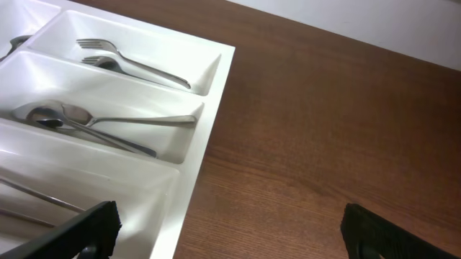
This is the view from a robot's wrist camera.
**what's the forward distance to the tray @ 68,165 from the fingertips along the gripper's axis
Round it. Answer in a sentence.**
The tray @ 68,165 lies ahead of the gripper tips, along the gripper axis, by 16 centimeters.

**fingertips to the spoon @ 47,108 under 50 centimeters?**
yes

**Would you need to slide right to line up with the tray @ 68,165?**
no

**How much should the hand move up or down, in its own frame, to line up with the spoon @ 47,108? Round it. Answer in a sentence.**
For the arm to point straight at the spoon @ 47,108, its up/down shift in the gripper frame is 3 centimeters down.

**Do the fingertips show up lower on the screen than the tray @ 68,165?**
Yes.

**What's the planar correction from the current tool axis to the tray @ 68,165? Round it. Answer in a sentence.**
Aligning the claw with the tray @ 68,165 in the tool frame takes 19 centimeters left and 8 centimeters down.

